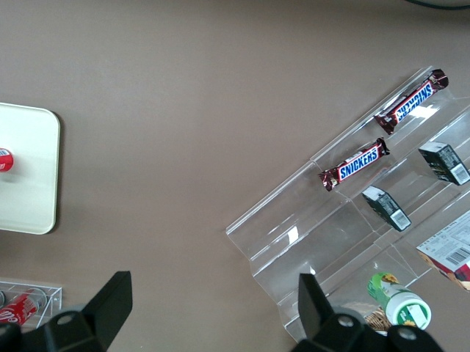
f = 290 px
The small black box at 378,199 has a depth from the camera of 464 millimetres.
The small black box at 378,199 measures 35 millimetres across.
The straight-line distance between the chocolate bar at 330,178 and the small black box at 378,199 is 94 millimetres.
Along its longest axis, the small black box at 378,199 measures 84 millimetres.
